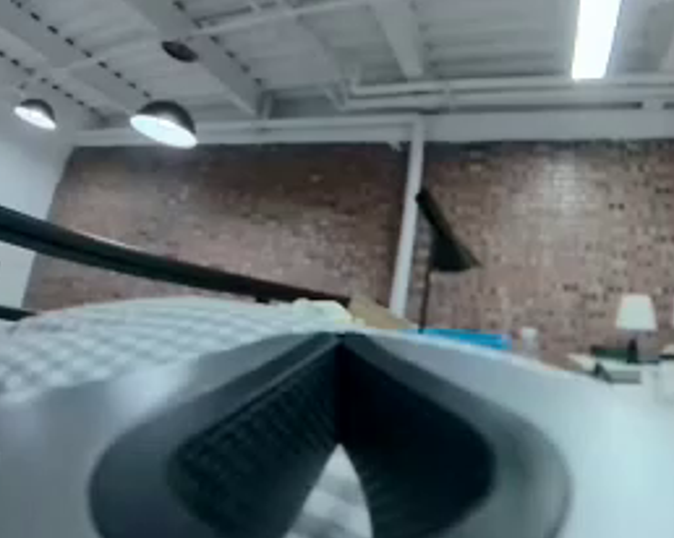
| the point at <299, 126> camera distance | 3.66 m |
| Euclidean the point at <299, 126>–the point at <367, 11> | 1.46 m |
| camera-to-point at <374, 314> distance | 1.36 m |
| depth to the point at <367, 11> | 2.41 m |
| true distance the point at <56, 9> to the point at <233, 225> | 2.96 m |
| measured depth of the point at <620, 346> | 2.45 m |
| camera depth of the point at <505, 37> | 2.43 m |
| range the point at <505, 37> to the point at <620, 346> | 2.35 m |
